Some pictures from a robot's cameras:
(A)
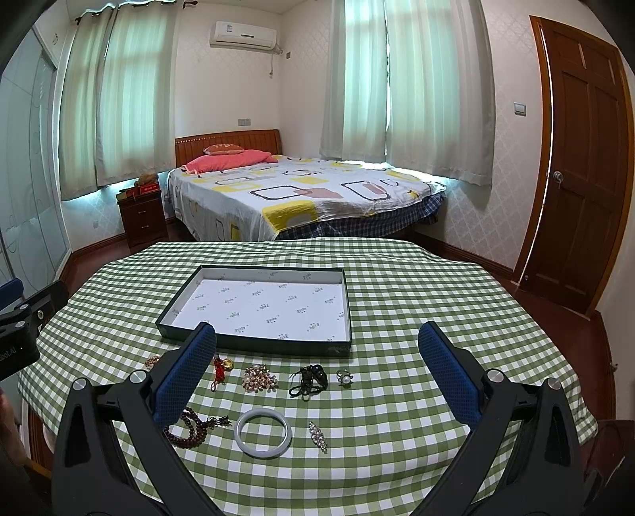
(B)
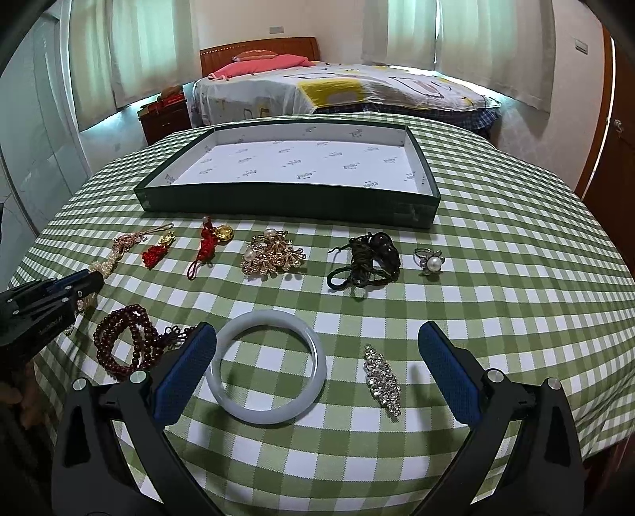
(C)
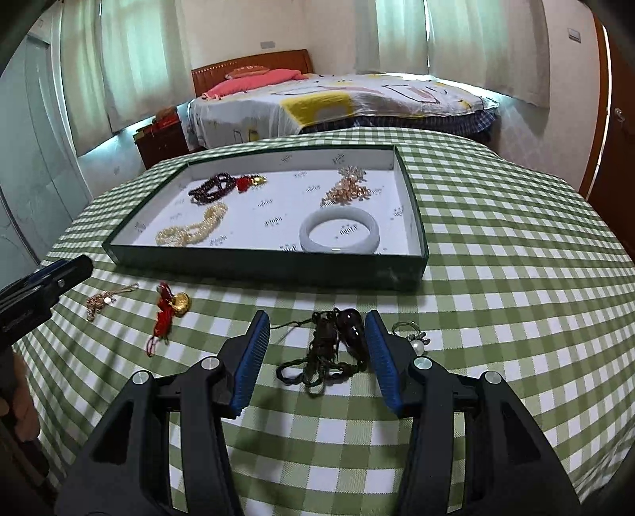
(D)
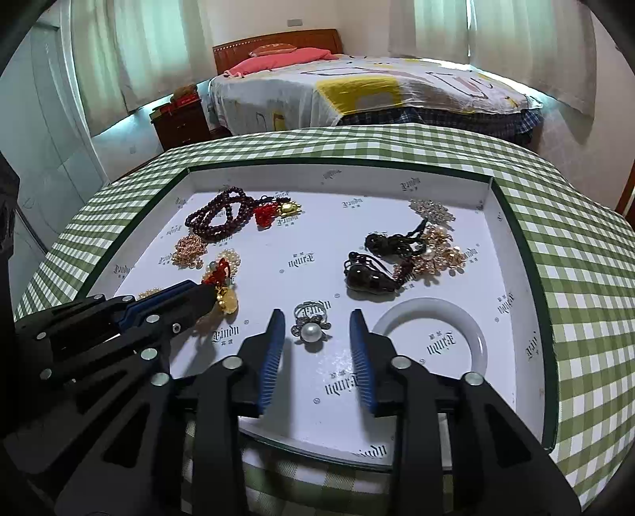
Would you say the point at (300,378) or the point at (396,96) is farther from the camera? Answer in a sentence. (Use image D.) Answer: Seen from the camera, of the point at (300,378) and the point at (396,96) the further one is the point at (396,96).
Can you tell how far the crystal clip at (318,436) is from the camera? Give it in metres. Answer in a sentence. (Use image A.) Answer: The crystal clip at (318,436) is at a depth of 0.234 metres.
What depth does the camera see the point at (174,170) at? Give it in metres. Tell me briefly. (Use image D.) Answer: The point at (174,170) is at a depth of 0.352 metres.
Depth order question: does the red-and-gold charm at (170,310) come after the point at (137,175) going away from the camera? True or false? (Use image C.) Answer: false
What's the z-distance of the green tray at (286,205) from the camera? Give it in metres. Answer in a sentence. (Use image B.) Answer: The green tray at (286,205) lies at roughly 0.213 metres from the camera.
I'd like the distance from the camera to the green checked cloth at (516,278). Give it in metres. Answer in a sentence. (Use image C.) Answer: The green checked cloth at (516,278) appears at a camera distance of 0.160 metres.
